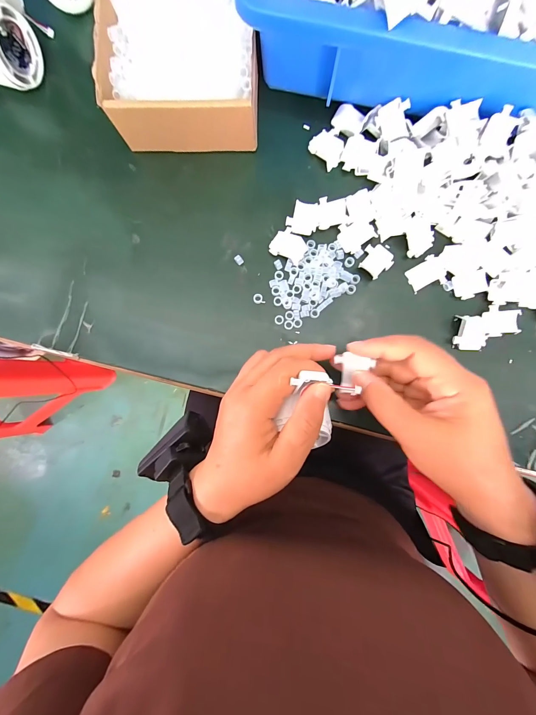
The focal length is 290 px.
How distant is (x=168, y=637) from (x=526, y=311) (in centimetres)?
38.5

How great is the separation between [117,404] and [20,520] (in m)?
0.534

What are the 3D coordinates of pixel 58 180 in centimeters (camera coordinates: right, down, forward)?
(-21.0, -17.7, 28.8)

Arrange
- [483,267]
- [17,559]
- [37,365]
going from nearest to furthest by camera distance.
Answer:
[483,267]
[37,365]
[17,559]

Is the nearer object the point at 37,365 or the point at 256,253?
the point at 256,253

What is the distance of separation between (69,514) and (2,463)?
30.1 cm

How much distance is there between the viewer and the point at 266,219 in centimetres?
29.0

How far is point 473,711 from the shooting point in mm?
139

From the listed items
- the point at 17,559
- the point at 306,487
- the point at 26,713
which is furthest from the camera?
the point at 17,559

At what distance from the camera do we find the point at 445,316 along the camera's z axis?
0.929 feet

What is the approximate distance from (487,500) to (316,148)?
32.6 cm

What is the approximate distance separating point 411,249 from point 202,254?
0.206 m

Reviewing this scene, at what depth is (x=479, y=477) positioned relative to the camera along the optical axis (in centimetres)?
18.1

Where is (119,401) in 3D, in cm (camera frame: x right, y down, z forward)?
(-54.1, 15.9, 104.7)

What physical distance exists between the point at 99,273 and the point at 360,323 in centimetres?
26.4

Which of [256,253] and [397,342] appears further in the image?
[256,253]

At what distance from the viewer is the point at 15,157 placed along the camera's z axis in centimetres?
29.4

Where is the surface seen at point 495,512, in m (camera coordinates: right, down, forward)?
(0.148, 0.101, 0.186)

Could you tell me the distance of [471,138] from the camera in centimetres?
25.6

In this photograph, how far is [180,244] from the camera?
29.0 cm

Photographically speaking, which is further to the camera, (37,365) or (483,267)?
(37,365)

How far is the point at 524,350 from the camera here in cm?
27.9

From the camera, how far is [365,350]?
21.1cm
